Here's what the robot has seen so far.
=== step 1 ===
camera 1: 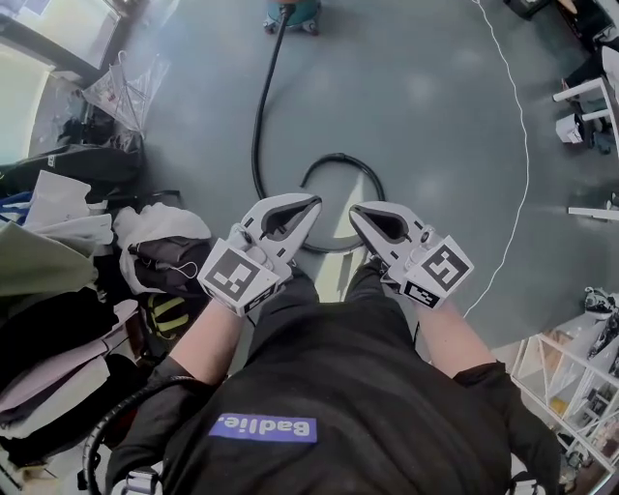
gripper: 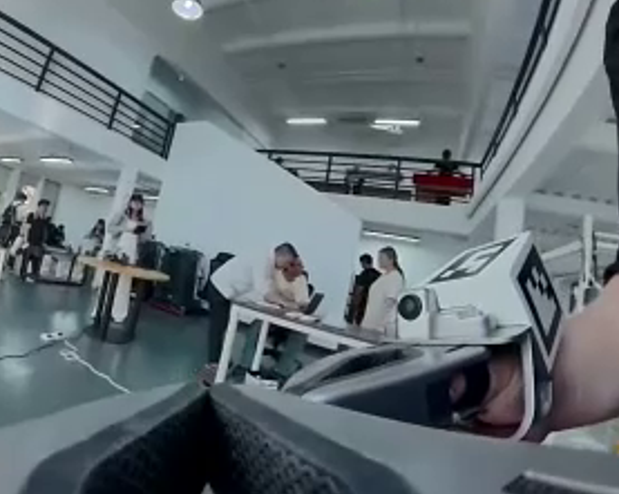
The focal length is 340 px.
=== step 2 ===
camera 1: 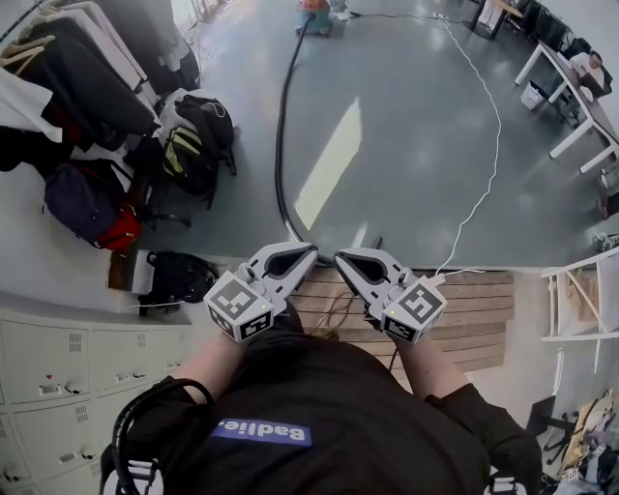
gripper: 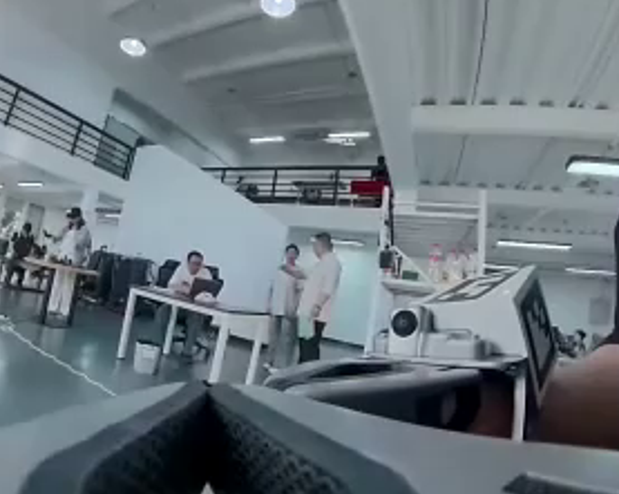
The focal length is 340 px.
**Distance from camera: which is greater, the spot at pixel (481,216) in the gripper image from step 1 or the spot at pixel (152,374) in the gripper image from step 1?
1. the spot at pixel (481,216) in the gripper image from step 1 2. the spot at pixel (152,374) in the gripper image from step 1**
1

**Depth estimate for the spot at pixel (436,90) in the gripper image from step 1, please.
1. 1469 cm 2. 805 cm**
2

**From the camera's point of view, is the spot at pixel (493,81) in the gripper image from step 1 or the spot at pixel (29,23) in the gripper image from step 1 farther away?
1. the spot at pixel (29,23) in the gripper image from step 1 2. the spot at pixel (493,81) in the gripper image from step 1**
2

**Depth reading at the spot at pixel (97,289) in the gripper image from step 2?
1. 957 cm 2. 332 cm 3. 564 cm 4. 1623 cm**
3

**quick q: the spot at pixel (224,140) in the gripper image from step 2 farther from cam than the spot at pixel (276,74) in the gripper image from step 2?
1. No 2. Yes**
2

